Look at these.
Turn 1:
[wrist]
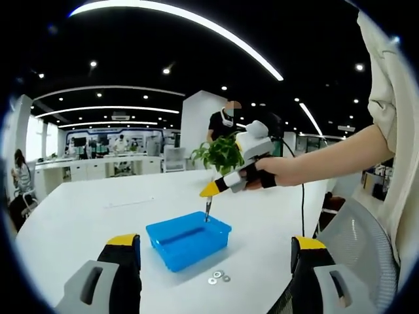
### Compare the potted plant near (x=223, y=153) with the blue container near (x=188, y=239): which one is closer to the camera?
The blue container

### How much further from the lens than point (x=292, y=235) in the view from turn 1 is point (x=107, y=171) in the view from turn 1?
~1876mm

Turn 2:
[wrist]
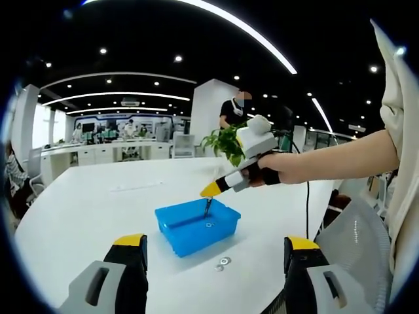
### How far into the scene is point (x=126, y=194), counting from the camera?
~430mm

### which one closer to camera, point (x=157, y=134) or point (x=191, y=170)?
Point (x=191, y=170)

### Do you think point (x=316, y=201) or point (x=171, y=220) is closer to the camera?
Point (x=171, y=220)

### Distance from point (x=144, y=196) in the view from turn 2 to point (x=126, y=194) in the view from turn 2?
~77mm

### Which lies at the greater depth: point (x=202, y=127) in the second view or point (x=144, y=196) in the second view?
Point (x=202, y=127) in the second view

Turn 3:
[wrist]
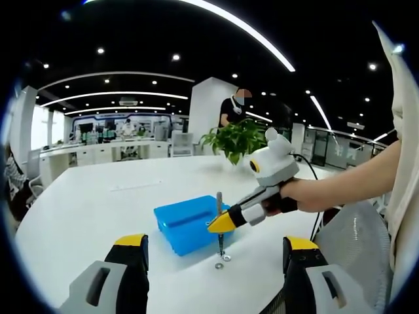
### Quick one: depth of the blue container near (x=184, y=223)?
~322mm

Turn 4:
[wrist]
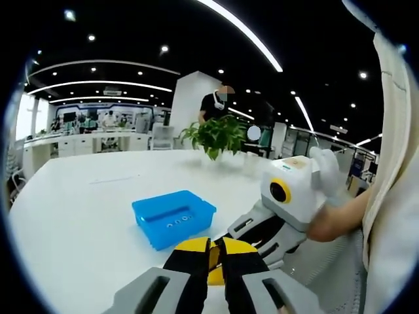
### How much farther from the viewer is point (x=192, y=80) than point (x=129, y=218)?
~2645mm

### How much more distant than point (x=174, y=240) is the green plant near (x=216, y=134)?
~486mm

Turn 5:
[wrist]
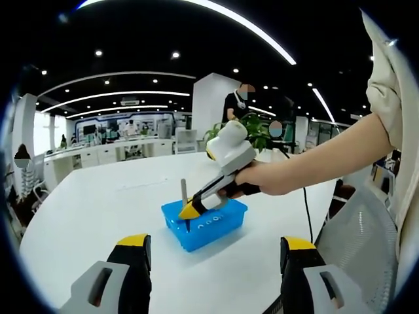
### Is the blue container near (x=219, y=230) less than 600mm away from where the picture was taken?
Yep

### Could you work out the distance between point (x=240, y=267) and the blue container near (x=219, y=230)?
~91mm

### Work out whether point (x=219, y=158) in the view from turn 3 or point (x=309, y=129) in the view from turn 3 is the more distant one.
Point (x=309, y=129) in the view from turn 3

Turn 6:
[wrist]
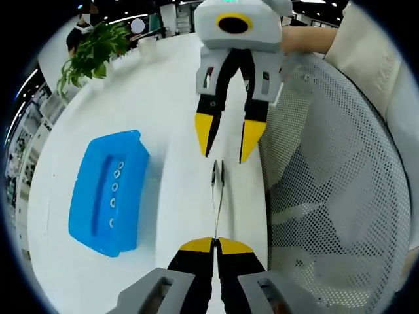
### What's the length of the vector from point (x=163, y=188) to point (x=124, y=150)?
~104mm

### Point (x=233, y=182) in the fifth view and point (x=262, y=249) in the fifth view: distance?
~158mm

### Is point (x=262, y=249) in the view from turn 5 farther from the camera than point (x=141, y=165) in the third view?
Nope

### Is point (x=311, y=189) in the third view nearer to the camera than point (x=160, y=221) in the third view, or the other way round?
Point (x=311, y=189) in the third view

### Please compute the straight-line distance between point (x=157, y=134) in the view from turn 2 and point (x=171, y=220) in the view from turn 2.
~3370mm

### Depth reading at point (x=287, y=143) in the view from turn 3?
~201mm

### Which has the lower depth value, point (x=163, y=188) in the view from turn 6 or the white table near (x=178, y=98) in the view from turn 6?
Point (x=163, y=188) in the view from turn 6

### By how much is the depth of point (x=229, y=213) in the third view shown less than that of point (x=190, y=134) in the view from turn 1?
3280mm

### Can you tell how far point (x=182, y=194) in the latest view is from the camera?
~180mm

